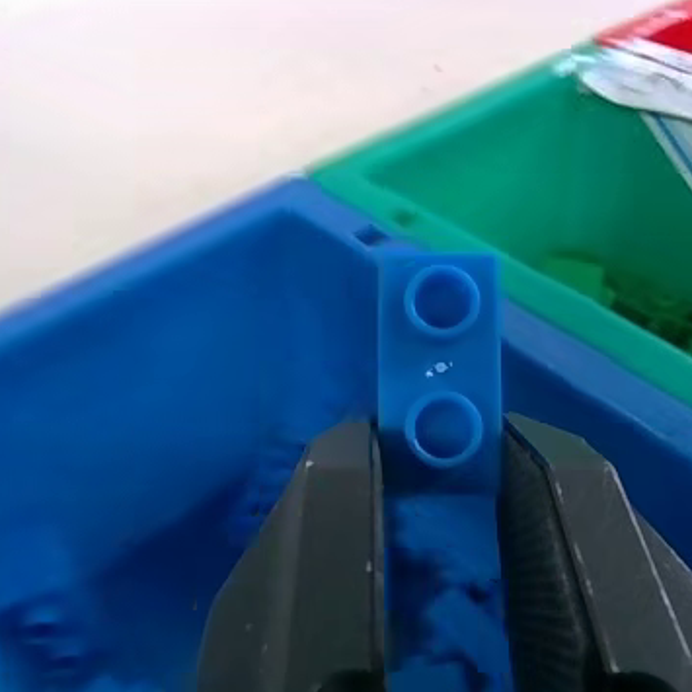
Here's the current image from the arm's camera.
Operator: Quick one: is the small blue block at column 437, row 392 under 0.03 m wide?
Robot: Yes.
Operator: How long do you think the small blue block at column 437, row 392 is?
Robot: 0.028 m.
